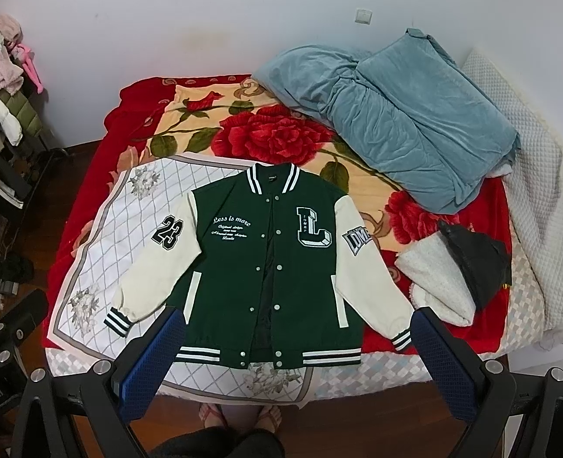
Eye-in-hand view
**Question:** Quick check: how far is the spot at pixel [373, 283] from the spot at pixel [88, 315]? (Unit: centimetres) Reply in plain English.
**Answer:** I'd say 91.6 centimeters.

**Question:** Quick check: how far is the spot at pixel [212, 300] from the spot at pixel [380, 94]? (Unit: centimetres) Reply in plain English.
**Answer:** I'd say 99.7 centimeters.

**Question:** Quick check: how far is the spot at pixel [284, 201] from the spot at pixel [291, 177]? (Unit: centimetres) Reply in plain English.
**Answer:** I'd say 10.1 centimeters.

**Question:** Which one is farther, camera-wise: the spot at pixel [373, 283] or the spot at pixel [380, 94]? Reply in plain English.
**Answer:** The spot at pixel [380, 94], by depth.

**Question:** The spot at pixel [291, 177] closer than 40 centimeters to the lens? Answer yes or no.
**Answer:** no

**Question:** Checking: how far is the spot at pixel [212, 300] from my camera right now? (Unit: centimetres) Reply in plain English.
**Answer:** Around 71.9 centimeters.

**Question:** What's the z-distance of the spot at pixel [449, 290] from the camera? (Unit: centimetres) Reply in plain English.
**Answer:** 69.1 centimeters from the camera.

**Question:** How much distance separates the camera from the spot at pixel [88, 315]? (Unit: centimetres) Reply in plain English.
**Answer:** The depth is 66.0 centimeters.

